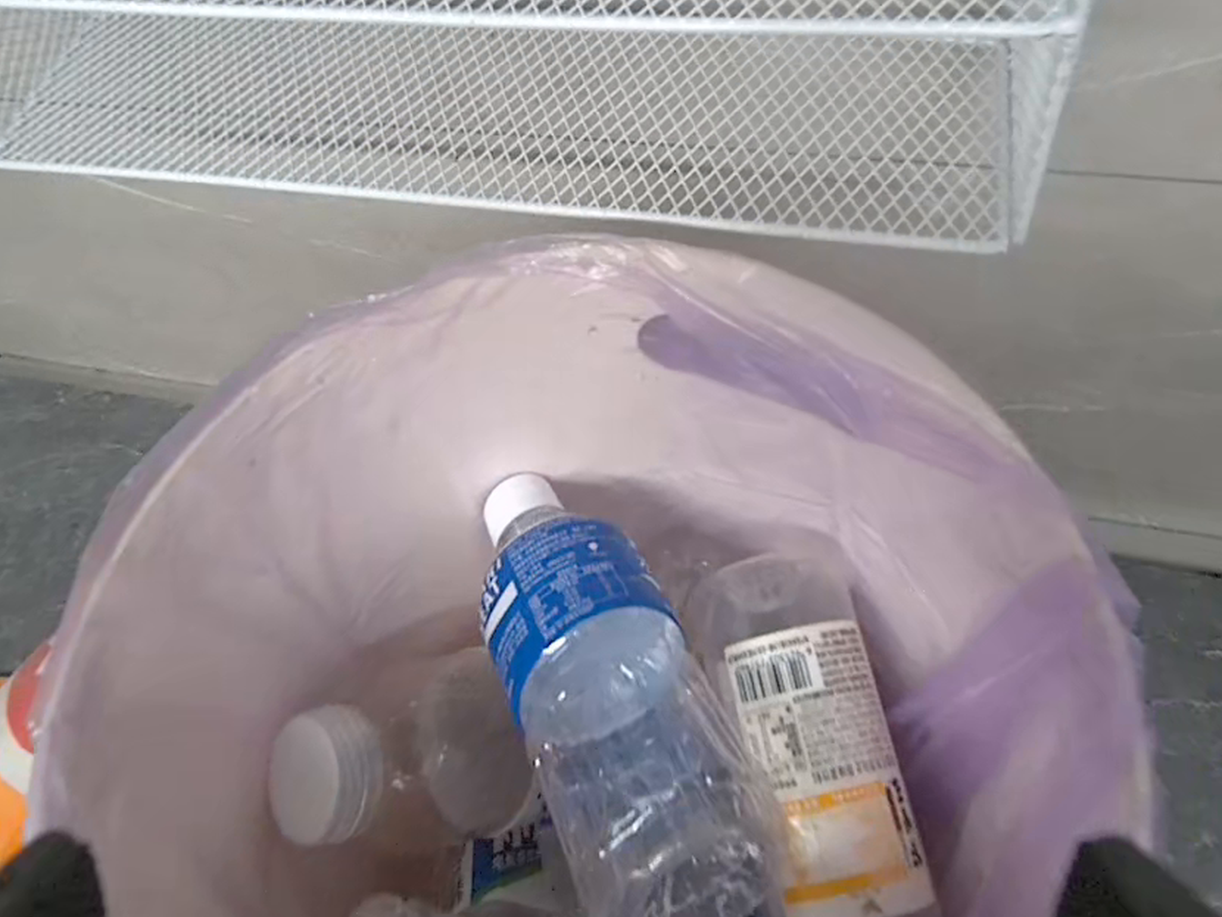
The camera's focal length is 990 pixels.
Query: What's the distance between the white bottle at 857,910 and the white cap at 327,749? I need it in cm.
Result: About 17.5 centimeters, straight-line.
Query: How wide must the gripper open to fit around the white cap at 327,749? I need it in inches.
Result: I'd say 1.5 inches.
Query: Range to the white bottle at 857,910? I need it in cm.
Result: Depth: 30.3 centimeters.
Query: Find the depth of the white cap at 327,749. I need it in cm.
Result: I'd say 33.1 centimeters.
